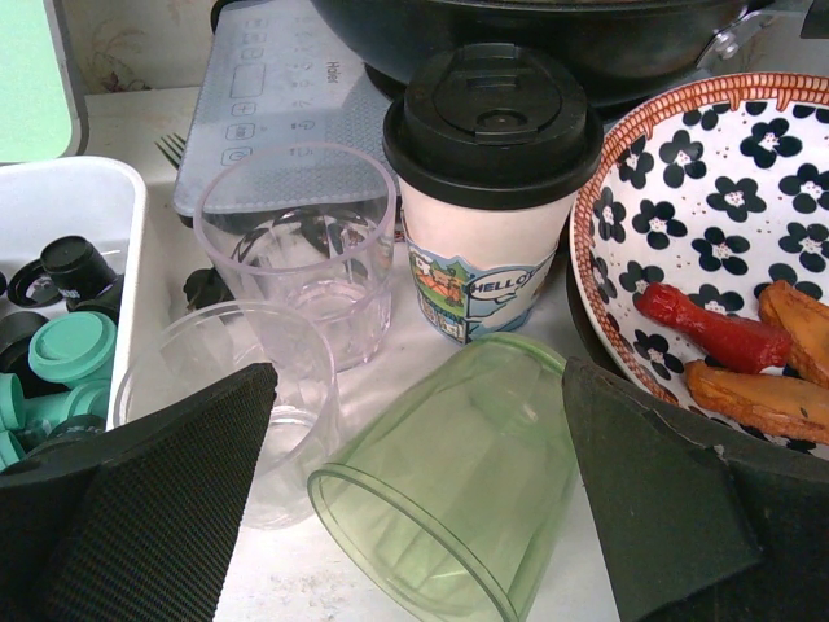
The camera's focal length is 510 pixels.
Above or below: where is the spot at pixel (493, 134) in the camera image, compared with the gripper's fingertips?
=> Above
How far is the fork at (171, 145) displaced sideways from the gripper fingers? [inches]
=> 7.0 inches to the left
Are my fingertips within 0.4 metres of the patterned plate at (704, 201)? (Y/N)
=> Y
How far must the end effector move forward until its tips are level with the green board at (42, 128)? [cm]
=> About 18.1 centimetres
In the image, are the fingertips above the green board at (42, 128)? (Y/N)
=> N
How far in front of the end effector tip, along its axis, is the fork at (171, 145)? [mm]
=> About 254 millimetres
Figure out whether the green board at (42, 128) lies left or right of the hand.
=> Left
